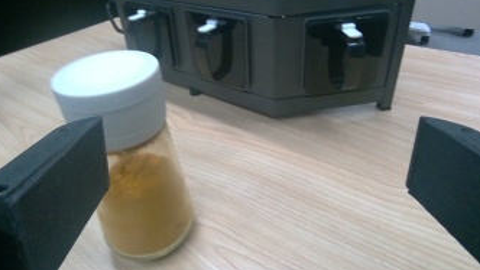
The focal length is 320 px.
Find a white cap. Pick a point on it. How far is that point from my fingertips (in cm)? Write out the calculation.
Where the fingertips would meet: at (254, 123), depth ≈ 11.2 cm
White cap: at (107, 85), depth ≈ 16.0 cm
Ahead = object depth − fingertip depth = 16.0 − 11.2 = 4.8 cm
Right of the fingertips ≈ -7.1 cm
Down from the fingertips ≈ -1.6 cm
Total distance = √(ahead² + right² + down²) = √(4.8² + (-7.1)² + (-1.6)²) = 8.7 cm
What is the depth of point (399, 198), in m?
0.257
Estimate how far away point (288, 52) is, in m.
0.313
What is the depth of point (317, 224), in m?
0.243
